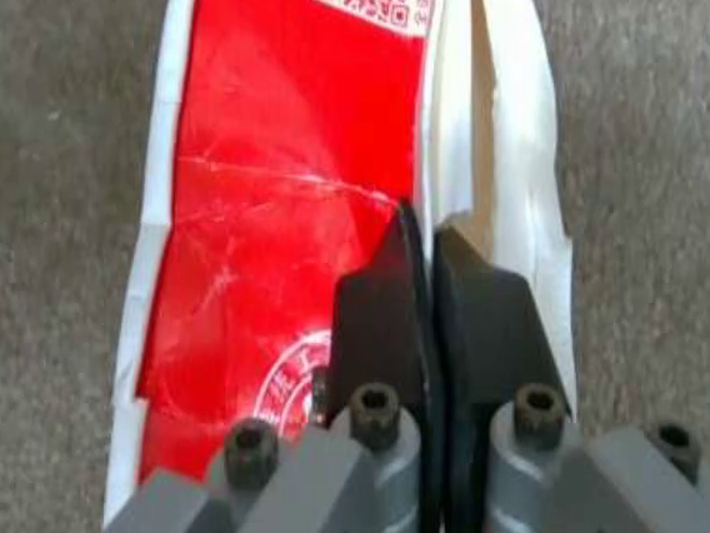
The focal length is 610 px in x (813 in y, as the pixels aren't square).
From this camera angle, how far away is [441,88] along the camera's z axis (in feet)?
0.460

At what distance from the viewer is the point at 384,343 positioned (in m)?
0.105

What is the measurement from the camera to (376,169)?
0.464 ft

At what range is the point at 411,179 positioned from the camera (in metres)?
0.141

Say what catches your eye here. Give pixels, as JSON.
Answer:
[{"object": "crushed paper cup", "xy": [275, 199]}]
